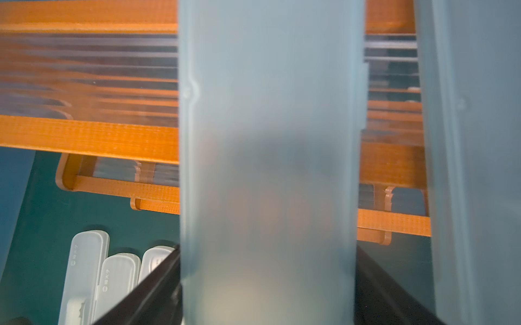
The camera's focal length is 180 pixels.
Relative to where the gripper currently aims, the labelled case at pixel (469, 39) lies 87 mm right and 96 mm up.
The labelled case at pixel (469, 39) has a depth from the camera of 80 mm.
